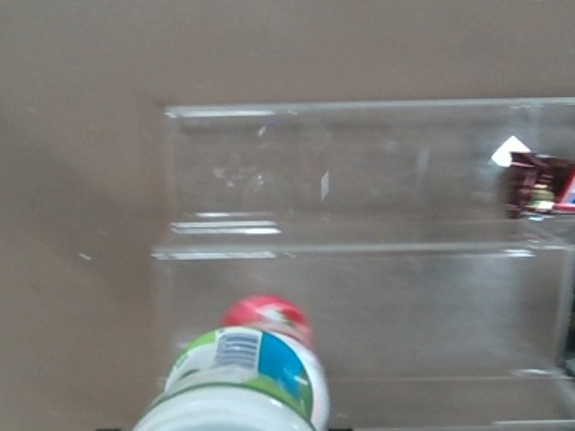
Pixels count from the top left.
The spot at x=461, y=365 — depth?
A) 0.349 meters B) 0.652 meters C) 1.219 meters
A)
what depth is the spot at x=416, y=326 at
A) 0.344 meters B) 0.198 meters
A)
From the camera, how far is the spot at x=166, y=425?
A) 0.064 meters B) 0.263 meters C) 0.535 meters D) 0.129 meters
D)
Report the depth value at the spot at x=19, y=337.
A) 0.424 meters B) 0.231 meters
A)
